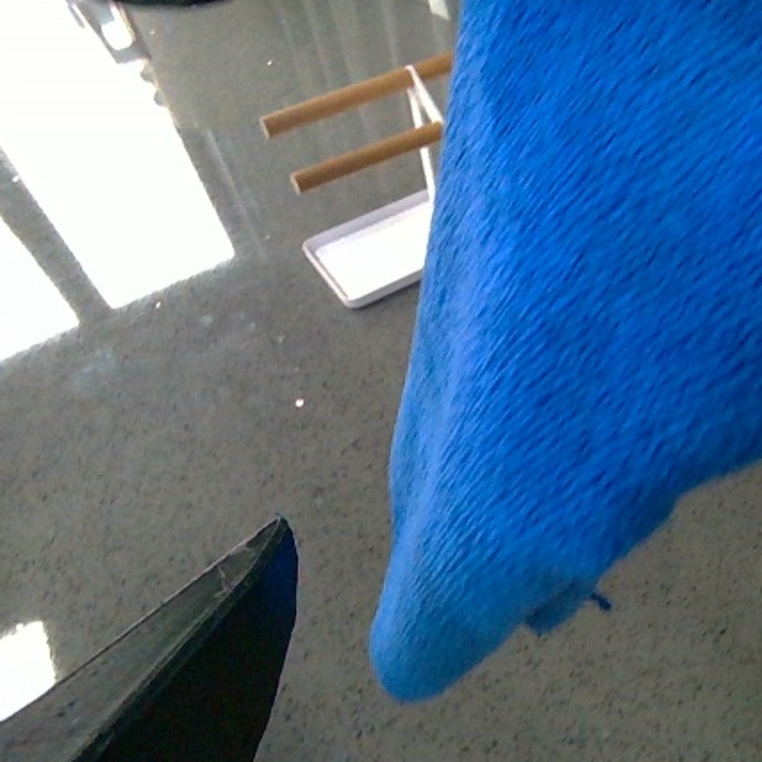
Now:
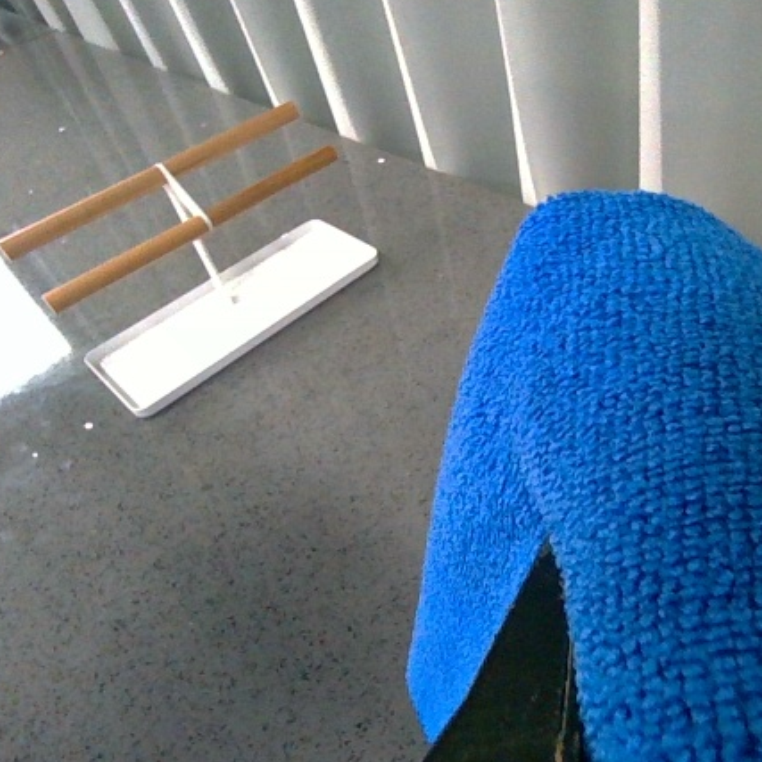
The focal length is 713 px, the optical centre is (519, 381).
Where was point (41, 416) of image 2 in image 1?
[260, 291]
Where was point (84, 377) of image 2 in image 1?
[300, 262]
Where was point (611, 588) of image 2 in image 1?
on the gripper
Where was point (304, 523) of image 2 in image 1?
hidden
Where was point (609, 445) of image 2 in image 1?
moved
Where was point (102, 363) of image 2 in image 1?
[318, 251]
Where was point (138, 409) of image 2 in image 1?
[347, 299]
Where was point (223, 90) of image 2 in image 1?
[444, 15]
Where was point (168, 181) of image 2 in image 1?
[415, 83]
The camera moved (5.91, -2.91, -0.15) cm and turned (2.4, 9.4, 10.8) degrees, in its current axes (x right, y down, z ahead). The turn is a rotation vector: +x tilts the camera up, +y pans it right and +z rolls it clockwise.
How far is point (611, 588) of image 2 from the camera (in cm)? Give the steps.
Match in image 1: it moves with the camera, so can't triangulate
Estimated depth: about 6.8 cm
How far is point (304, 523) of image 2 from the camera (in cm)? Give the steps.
Match in image 1: hidden, so can't triangulate
Estimated depth: about 46.4 cm
